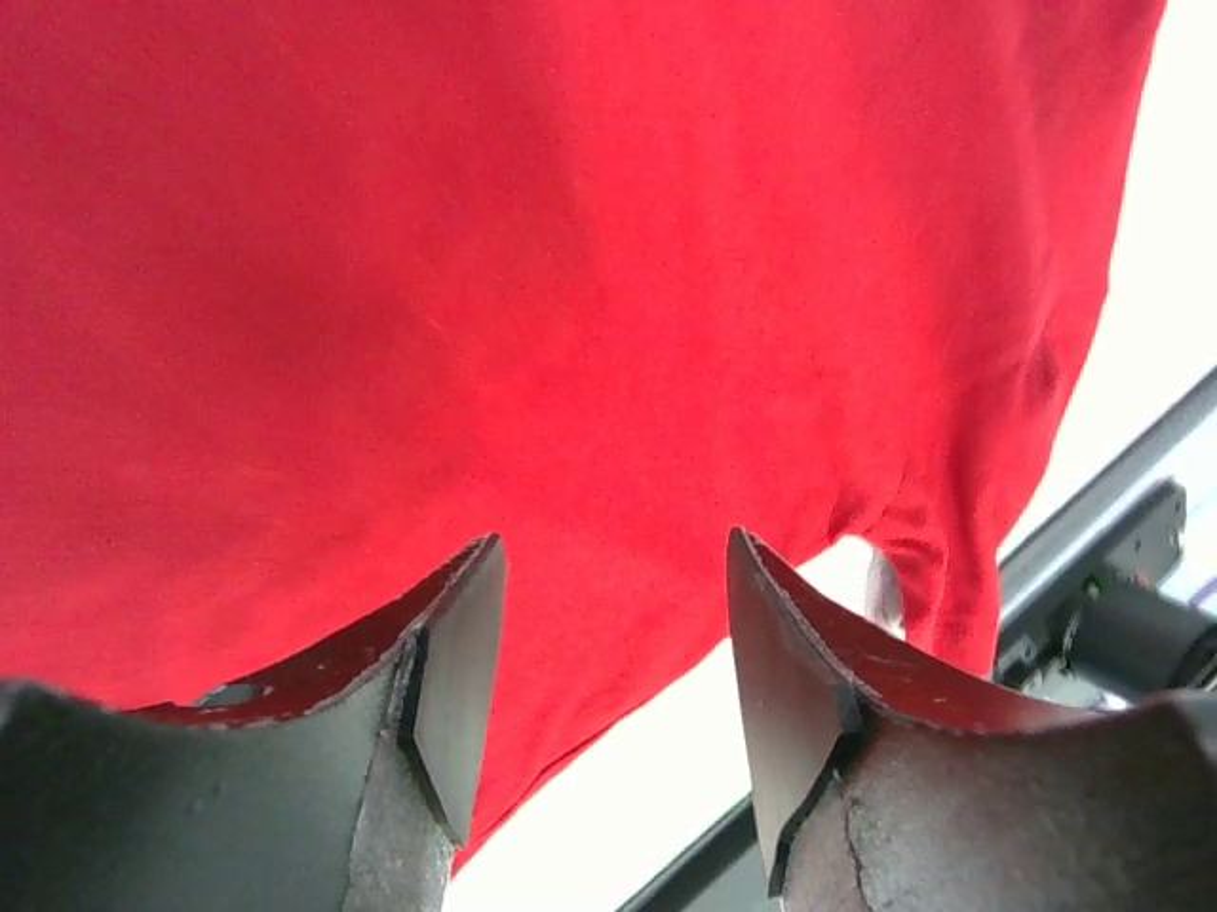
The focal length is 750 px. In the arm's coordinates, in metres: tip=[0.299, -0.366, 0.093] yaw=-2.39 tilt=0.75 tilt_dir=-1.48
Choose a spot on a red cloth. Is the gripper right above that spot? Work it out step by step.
Red cloth: at (377, 284)
Where the gripper would land: (482, 457)
Error right in the picture ≈ -0.024 m
Error up in the picture ≈ 0.049 m
Picture right, in the arm's axes = (cos(yaw), sin(yaw)) = (cos(-2.39), sin(-2.39)) = (-0.731, -0.683)
Picture up, in the arm's axes = (-sin(yaw), cos(yaw)) = (0.683, -0.731)
Move = error right × picture right + error up × picture up = -0.024 × (-0.731, -0.683) + 0.049 × (0.683, -0.731) = (0.051, -0.019) m
Target = tip + move = (0.299, -0.366) + (0.051, -0.019) = (0.350, -0.385) m
Length of the move = √(0.051² + (-0.019)²) = 0.054 m
Lined up (within 0.02 m)? 0.054 ≥ 0.02, so no
